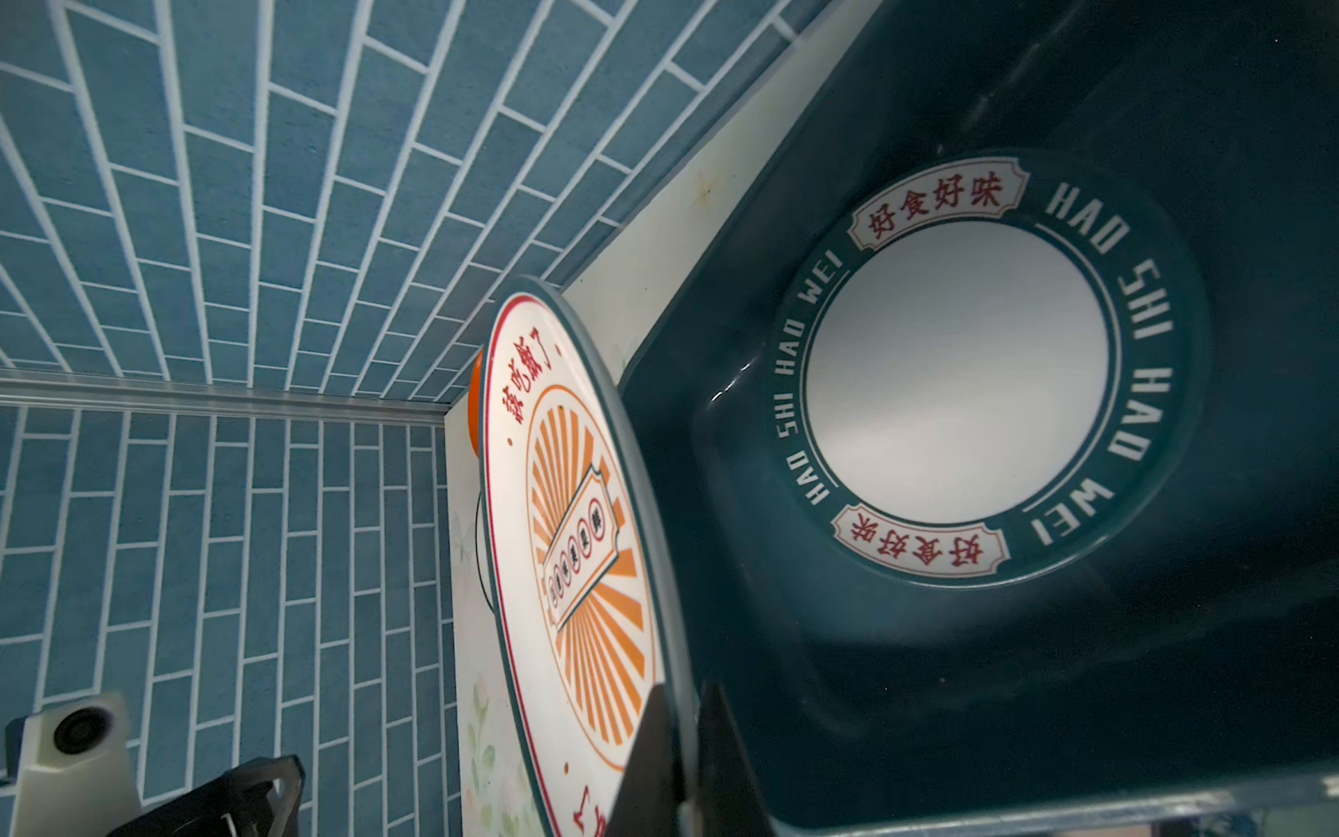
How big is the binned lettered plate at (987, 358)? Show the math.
True span ≈ 16.9 cm
Edge pixels: (951, 160), (1020, 579)
Span in the image = √((1020 − 951)² + (579 − 160)²) = 425 px
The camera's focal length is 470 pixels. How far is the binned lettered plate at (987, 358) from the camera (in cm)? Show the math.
Depth = focal length × true span / span in the image = 470 × 16.9 / 425 = 18.7 cm
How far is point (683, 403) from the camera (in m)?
0.33
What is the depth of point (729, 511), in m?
0.32
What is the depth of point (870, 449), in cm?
23.8
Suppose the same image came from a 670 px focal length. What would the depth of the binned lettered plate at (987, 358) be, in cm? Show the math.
Depth = focal length × true span / span in the image = 670 × 16.9 / 425 = 26.6 cm
